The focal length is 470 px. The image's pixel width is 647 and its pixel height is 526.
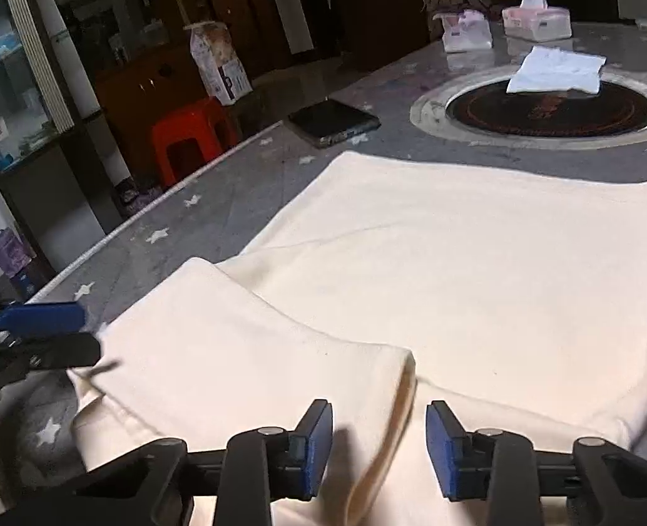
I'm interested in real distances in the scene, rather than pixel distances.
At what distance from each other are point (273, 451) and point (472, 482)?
0.043 m

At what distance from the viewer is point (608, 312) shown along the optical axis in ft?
0.604

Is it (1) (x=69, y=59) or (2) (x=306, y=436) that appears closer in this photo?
(2) (x=306, y=436)

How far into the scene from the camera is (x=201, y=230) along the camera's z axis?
0.399 m

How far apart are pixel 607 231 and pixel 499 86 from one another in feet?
1.207

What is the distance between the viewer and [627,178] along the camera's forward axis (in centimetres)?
28.1

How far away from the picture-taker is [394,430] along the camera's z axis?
0.153 meters

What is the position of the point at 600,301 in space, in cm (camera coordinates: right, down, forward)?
(13.1, 1.7, 19.2)

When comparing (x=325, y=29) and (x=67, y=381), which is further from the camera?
(x=325, y=29)

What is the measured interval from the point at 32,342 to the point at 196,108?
194.6cm

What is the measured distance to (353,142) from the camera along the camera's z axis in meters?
0.469

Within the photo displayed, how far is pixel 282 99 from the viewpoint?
372.3cm

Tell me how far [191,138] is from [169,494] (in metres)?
2.044

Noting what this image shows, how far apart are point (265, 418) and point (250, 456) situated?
3.48 inches

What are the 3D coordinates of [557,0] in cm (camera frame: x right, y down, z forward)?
(221.8, -268.0, 366.9)

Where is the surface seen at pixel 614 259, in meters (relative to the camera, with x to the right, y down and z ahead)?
(0.152, -0.004, 0.210)

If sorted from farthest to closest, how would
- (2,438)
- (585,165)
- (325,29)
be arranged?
(325,29), (585,165), (2,438)

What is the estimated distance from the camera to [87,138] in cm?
161.3

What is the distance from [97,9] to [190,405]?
2.437 m

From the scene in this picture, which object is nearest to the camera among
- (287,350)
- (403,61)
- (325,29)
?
(287,350)

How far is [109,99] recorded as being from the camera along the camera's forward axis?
1892 millimetres

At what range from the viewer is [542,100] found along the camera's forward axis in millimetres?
456

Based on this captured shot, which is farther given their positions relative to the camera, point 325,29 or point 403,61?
point 325,29
